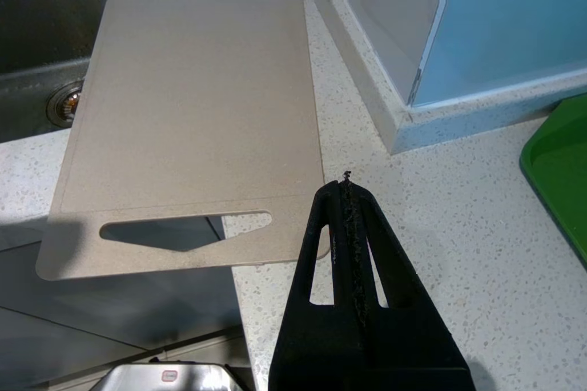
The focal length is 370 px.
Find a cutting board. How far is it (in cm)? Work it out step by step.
Pixel: (193, 143)
Endpoints: (69, 139), (318, 139)
Apparent span = 318 - 69 = 249 px
True span ≈ 24.8 cm
Distance from the camera = focal length × true span / apparent span = 370 × 24.8 / 249 = 36.9 cm
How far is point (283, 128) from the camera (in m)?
0.365
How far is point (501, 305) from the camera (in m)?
0.283
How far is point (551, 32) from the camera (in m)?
0.287
